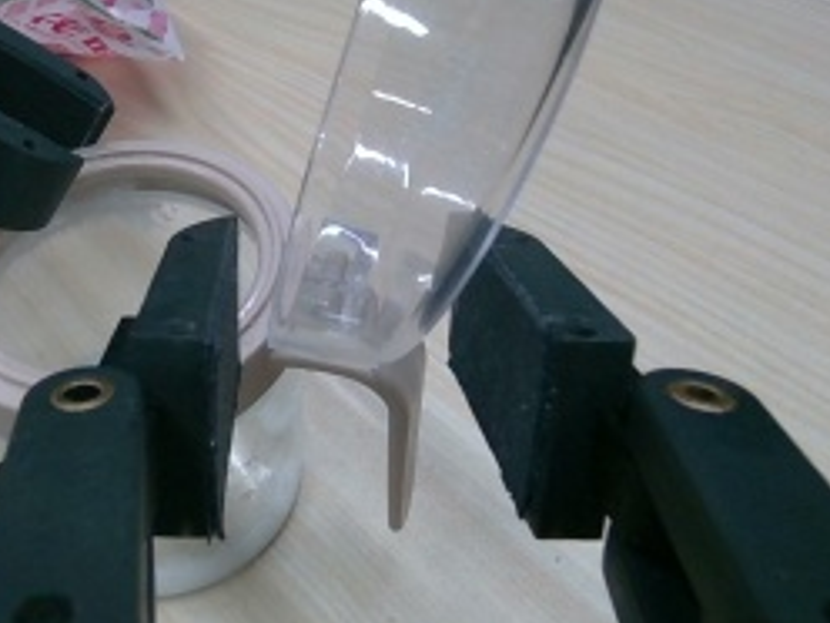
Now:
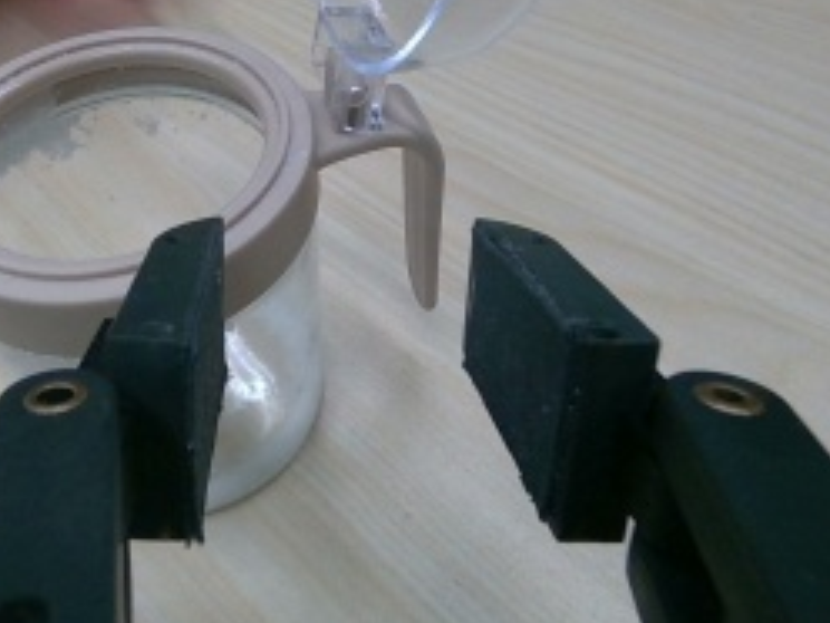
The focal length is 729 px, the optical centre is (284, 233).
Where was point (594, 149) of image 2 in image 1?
[571, 247]
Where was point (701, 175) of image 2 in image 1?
[671, 278]
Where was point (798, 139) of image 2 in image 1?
[762, 245]
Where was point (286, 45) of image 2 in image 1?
[282, 128]
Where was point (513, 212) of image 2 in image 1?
hidden
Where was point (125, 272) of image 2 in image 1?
hidden
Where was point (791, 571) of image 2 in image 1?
on the gripper
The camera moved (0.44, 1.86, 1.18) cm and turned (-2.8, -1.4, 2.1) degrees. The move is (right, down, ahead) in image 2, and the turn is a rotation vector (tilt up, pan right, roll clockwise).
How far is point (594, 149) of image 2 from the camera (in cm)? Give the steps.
In image 1: (571, 247)
Lens distortion: small
Corrected for the turn = (571, 247) rotated by (2.8, 1.4, -2.1) degrees = (592, 200)
Parallax in y = 200 - 149 = 51 px
Pixels from centre = 200 - 233 = -33 px
Depth = (focal length * move down - pixels from centre * move ahead) / parallax = (729 * 1.86 - (-33) * 1.18) / 51 = (1355.94 - (-38.94)) / 51 = 1394.88 / 51 = 27.4 cm
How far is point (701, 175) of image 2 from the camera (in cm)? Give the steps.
In image 1: (671, 278)
Lens distortion: small
Corrected for the turn = (671, 278) rotated by (2.8, 1.4, -2.1) degrees = (694, 228)
Parallax in y = 228 - 175 = 53 px
Pixels from centre = 228 - 233 = -5 px
Depth = (focal length * move down - pixels from centre * move ahead) / parallax = (729 * 1.86 - (-5) * 1.18) / 53 = (1355.94 - (-5.9)) / 53 = 1361.84 / 53 = 25.7 cm
